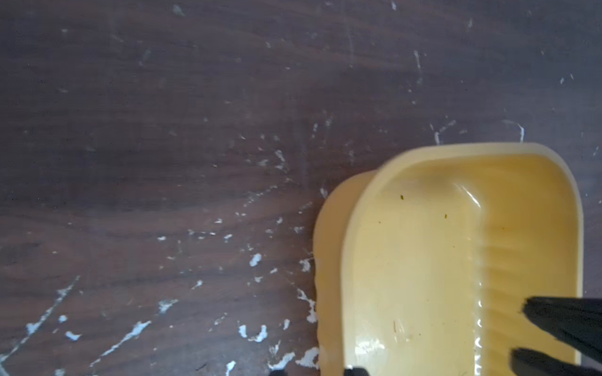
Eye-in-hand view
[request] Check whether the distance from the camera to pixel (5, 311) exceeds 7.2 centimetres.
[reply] yes
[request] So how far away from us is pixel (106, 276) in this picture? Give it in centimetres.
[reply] Around 15.8 centimetres.
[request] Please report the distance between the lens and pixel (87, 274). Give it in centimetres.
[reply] It's roughly 15.5 centimetres from the lens.
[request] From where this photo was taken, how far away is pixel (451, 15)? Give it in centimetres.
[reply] I'd say 22.8 centimetres.
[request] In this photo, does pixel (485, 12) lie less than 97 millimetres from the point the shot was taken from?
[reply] no
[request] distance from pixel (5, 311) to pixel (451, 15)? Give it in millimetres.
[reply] About 303 millimetres, straight-line.
